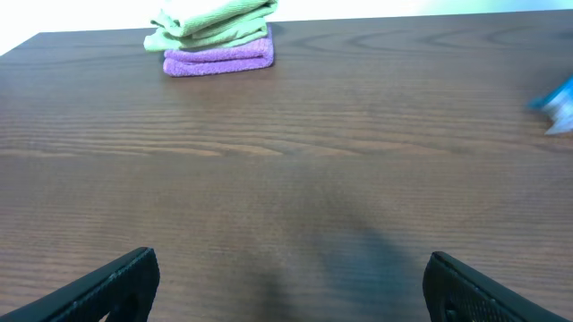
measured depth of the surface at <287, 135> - 307 mm
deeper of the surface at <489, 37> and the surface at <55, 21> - The surface at <55, 21>
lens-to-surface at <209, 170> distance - 279 mm
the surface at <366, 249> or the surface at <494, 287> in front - The surface at <494, 287>
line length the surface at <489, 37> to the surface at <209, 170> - 458 mm
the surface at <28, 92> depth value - 410 mm
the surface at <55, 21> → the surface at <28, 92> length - 260 mm
